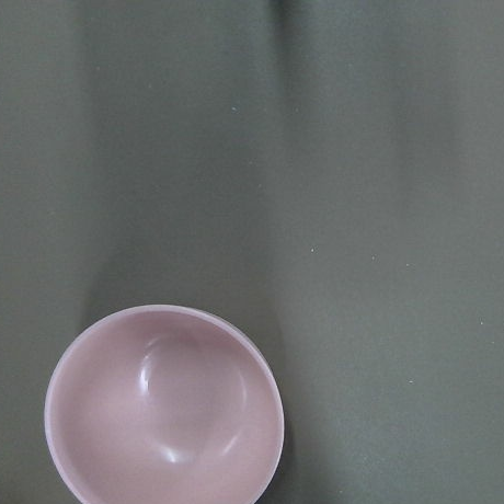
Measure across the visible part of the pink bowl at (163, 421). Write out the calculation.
True size: about 13.4 cm
Edges: (45, 415), (282, 415)
Apparent size = 282 - 45 = 237 px
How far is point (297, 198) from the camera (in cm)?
32.4
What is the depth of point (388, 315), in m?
0.330
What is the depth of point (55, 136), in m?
0.325
